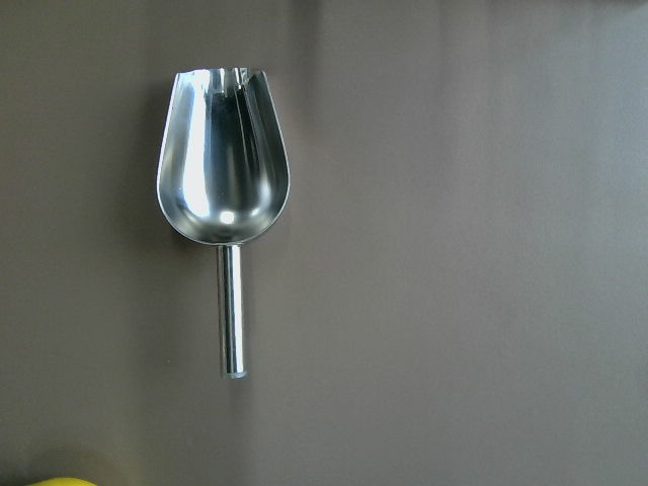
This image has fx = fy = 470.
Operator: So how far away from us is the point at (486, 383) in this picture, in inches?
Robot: ~15.3 inches
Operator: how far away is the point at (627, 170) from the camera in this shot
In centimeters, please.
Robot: ~38.7 centimeters
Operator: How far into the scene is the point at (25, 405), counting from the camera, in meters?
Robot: ~0.379 meters
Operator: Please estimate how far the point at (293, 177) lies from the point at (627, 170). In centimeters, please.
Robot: ~27.6 centimeters
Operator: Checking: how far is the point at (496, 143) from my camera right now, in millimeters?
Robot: ~384 millimeters
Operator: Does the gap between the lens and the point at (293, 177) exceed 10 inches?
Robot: Yes
